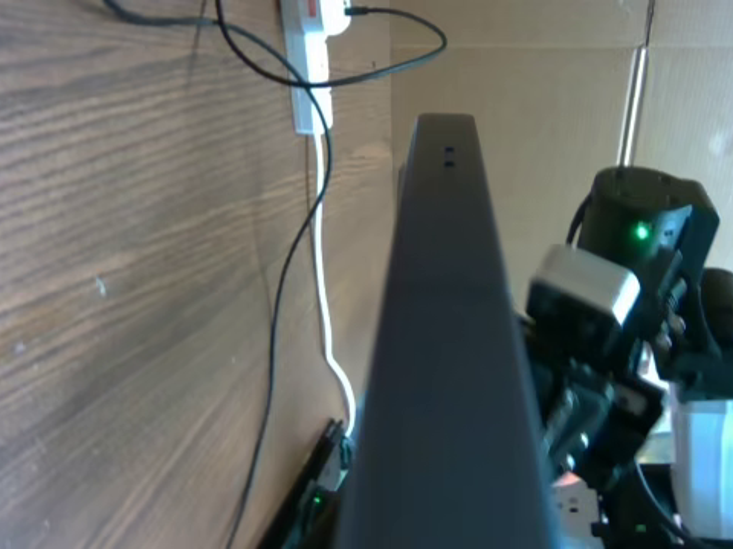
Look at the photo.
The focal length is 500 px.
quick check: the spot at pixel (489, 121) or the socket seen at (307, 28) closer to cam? socket seen at (307, 28)
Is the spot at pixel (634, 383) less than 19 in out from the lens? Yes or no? Yes.
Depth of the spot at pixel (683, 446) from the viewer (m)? 0.347
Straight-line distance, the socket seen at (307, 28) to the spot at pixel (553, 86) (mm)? 525
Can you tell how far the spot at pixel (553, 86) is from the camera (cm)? 84.2
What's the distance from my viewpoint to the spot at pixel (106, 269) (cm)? 32.2
